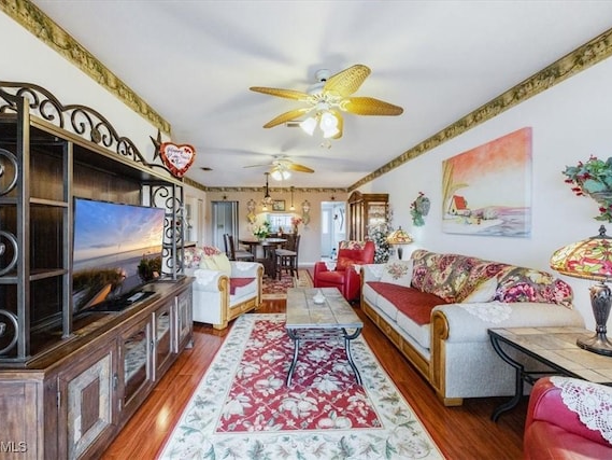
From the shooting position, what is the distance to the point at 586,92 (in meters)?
2.13

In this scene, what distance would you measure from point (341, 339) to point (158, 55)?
3090 millimetres

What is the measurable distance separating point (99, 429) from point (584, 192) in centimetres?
330

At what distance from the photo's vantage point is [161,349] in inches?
93.1

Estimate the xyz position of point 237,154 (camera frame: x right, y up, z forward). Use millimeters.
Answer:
(-1221, 1325, 5068)

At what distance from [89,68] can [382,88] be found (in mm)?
2387

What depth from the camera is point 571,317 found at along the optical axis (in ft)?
6.76

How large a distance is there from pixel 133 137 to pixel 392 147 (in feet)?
11.9

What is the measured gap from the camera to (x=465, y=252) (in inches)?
139

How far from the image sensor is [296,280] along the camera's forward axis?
6625mm

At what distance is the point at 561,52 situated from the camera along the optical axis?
7.17 ft

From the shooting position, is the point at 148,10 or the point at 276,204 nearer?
the point at 148,10

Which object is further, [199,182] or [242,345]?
[199,182]

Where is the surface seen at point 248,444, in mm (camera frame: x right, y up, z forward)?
(-341, -1270, 1710)

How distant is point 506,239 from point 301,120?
96.2 inches

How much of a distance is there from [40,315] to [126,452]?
94cm

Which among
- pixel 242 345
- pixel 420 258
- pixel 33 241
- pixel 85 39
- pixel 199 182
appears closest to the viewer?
pixel 33 241

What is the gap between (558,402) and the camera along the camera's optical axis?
118cm

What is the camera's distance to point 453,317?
6.68ft

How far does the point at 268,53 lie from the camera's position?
2092mm

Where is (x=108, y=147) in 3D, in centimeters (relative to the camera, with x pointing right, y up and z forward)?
(-163, 68, 234)

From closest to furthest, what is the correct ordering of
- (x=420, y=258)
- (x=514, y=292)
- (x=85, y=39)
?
(x=85, y=39)
(x=514, y=292)
(x=420, y=258)

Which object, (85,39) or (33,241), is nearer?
(33,241)
